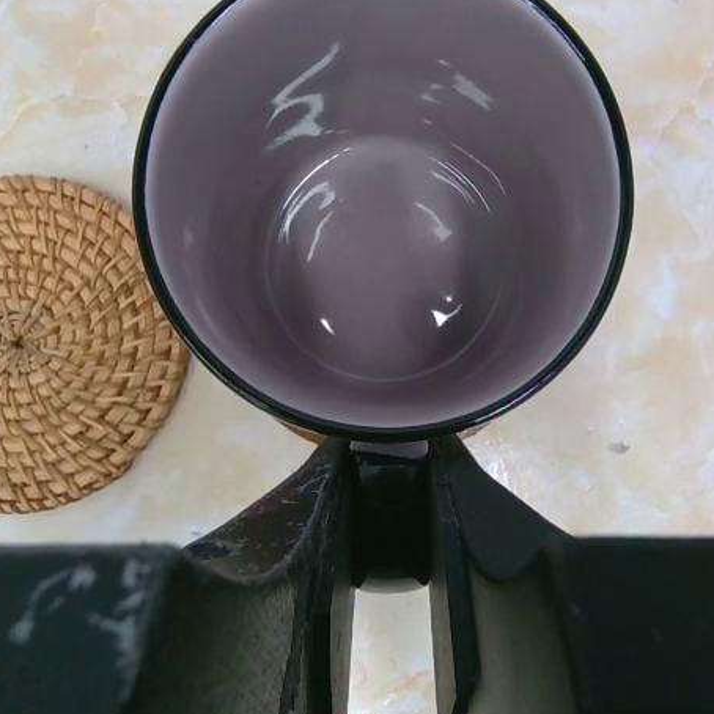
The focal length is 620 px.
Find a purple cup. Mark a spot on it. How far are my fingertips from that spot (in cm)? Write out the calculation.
Where the fingertips would meet: at (396, 436), depth ≈ 14.9 cm
Purple cup: at (381, 206), depth ≈ 15.7 cm
Ahead = object depth − fingertip depth = 15.7 − 14.9 = 0.8 cm
Right of the fingertips ≈ -0.4 cm
Down from the fingertips ≈ -5.7 cm
Total distance = √(ahead² + right² + down²) = √(0.8² + (-0.4)² + (-5.7)²) = 5.8 cm
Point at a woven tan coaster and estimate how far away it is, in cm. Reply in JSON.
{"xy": [21, 340], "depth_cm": 19.2}
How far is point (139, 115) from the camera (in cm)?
20.8
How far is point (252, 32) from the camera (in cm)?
11.7
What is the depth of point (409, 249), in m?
0.161
